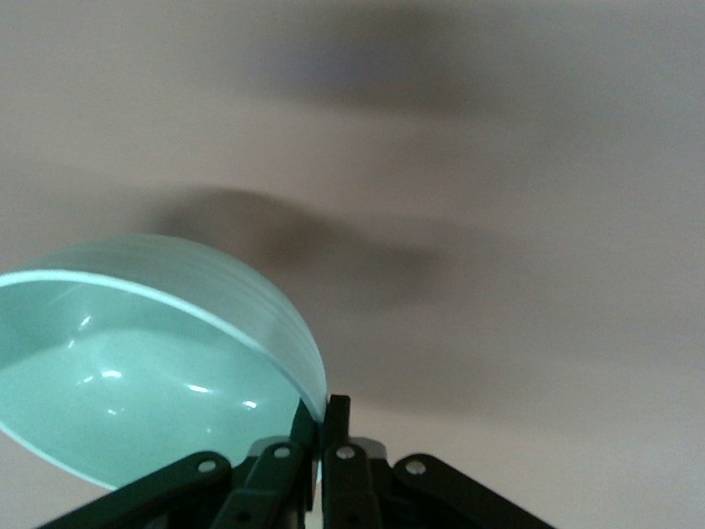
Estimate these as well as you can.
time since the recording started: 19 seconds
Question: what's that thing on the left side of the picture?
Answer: it's a shiny, pale blue-green bowl tilted on its side.

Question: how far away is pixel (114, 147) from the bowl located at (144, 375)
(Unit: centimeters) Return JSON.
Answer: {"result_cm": 10}

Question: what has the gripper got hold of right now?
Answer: the rim of a bowl

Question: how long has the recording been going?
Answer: 19 seconds

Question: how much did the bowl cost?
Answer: can't tell from the photo

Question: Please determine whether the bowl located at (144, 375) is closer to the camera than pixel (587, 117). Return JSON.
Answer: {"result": false}

